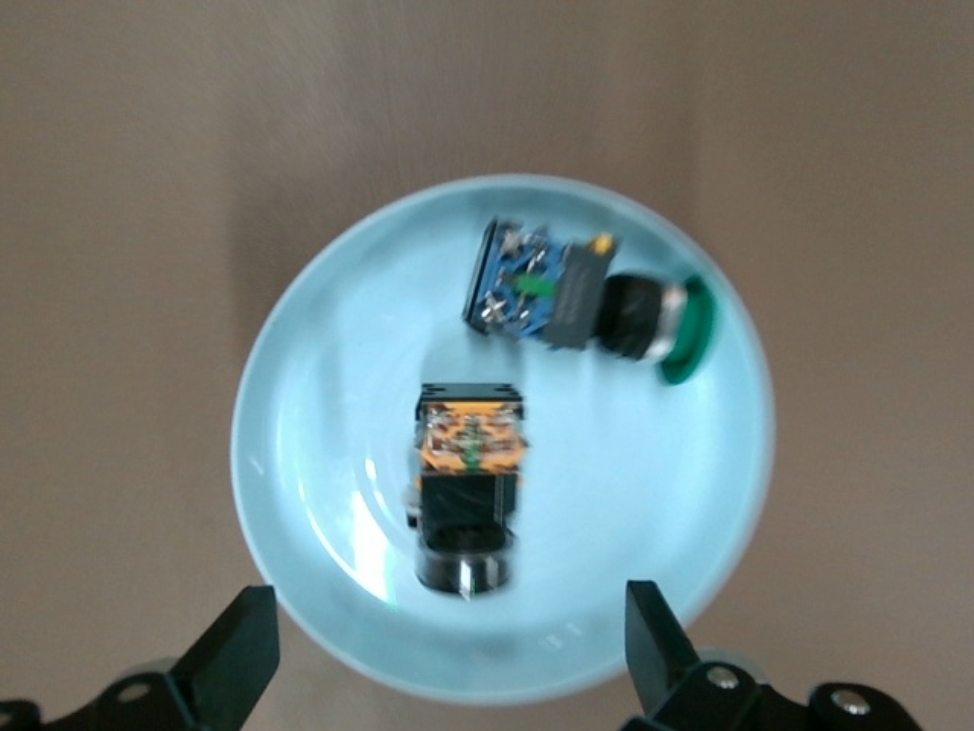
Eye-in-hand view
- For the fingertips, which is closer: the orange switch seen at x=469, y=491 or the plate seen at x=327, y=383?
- the orange switch
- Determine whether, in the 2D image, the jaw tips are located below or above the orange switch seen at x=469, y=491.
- below
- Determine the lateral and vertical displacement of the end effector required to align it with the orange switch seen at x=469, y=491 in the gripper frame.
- right 0.3 cm, then up 2.0 cm
